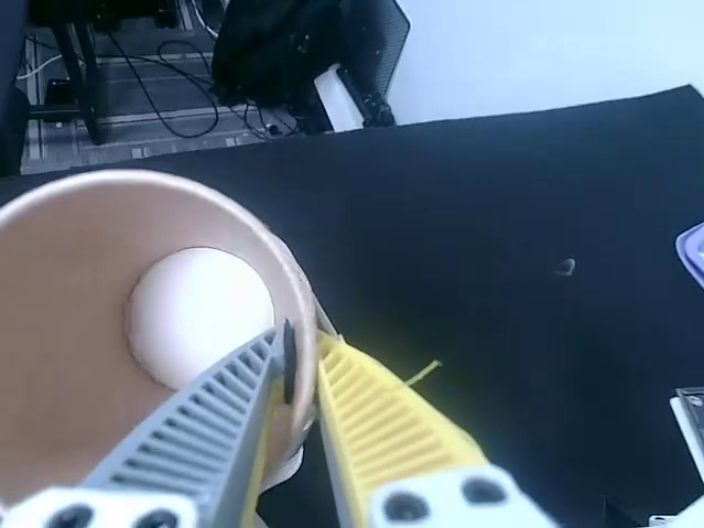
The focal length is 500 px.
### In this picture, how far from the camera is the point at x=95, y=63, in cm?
Approximately 124.5 cm.

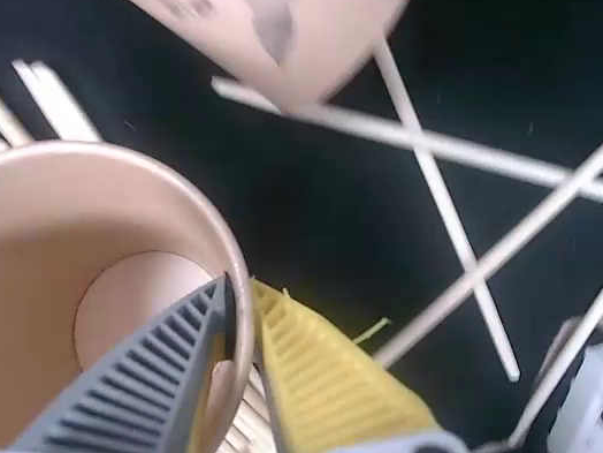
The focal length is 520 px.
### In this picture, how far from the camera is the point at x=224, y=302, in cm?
Approximately 11.8 cm.

